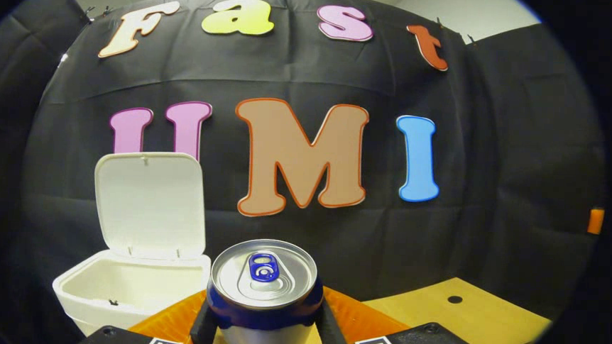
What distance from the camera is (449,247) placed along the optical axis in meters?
0.609

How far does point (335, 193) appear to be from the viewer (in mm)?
555

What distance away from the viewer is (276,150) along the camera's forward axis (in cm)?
49.4

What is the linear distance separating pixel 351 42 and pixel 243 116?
442 mm

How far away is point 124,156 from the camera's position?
252 mm

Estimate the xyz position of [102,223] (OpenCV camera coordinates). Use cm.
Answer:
(-31.5, 8.9, 23.4)

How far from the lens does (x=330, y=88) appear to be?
547mm

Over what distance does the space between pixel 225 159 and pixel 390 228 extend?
488 millimetres

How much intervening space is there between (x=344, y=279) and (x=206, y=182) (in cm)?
48.5

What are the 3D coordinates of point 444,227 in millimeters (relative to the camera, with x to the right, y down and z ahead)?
(458, 190, 604)

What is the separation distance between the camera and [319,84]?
54.3cm

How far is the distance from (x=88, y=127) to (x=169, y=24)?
463 mm

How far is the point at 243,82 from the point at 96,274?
0.558 metres

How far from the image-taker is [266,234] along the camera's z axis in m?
0.517

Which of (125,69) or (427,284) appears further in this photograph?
(427,284)

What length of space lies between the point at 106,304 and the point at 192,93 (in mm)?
532

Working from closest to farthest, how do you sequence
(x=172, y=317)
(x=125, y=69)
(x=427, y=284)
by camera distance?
(x=172, y=317) < (x=125, y=69) < (x=427, y=284)

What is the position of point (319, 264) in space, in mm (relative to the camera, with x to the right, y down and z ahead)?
(43, 280, 557)

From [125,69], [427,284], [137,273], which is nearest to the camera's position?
[137,273]

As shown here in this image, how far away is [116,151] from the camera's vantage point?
430mm

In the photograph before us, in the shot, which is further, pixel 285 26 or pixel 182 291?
pixel 285 26

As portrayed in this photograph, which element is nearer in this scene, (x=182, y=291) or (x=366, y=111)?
(x=182, y=291)

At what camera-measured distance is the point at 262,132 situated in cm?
47.5
